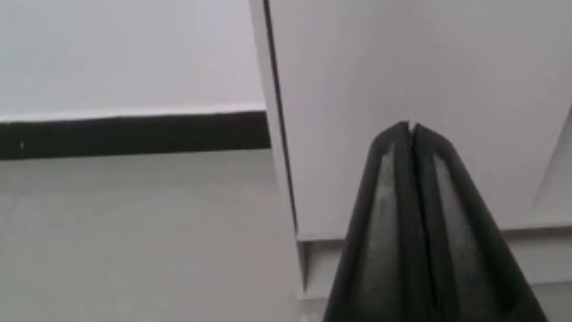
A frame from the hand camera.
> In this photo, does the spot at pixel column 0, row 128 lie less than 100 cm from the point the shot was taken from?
yes
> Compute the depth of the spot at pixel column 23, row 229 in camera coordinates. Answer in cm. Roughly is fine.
Roughly 68 cm from the viewpoint.
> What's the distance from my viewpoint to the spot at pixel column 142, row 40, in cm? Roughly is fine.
62 cm or so.
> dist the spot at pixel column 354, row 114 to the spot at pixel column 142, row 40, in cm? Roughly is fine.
Around 31 cm, point to point.
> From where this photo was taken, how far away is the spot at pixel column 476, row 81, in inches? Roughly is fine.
Estimated at 15 in.
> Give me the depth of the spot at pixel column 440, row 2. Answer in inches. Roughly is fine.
Around 13 in.
